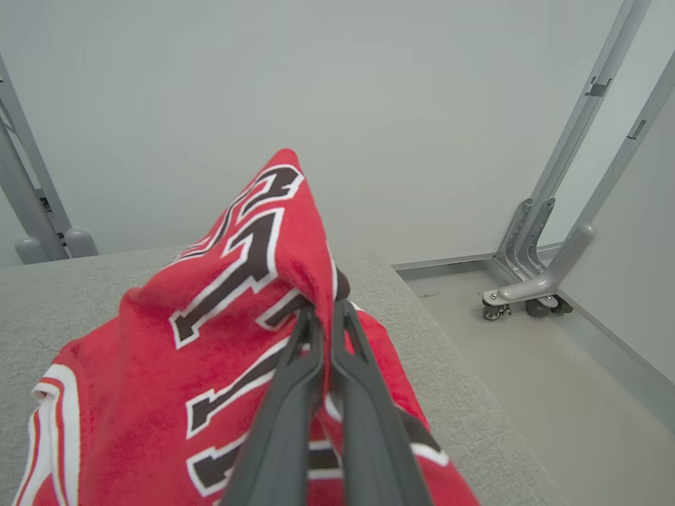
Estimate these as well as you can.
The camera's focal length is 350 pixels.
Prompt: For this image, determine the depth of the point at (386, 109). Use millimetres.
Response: 621 millimetres

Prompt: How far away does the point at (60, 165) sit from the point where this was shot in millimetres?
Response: 503 millimetres

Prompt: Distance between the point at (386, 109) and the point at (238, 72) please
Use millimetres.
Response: 251 millimetres

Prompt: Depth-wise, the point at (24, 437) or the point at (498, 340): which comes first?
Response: The point at (24, 437)

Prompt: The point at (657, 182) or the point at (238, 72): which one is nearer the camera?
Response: The point at (238, 72)

